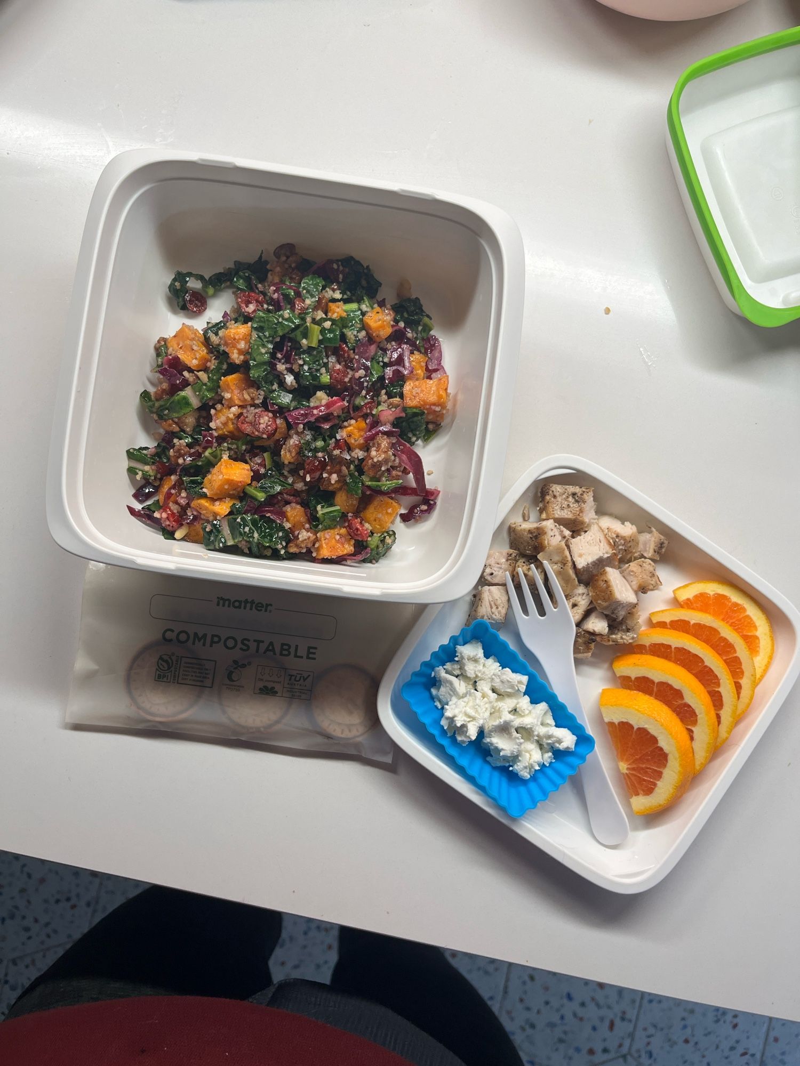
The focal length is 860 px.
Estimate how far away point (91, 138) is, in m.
0.427
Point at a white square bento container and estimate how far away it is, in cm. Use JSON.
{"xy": [242, 224], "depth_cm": 39.1}
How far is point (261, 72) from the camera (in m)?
0.429
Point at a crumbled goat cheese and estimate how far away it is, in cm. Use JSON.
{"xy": [496, 711], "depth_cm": 38.8}
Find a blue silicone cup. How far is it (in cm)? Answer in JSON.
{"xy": [473, 750], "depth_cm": 40.1}
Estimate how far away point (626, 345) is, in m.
0.434
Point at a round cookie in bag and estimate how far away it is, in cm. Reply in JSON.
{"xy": [253, 693], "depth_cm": 42.6}
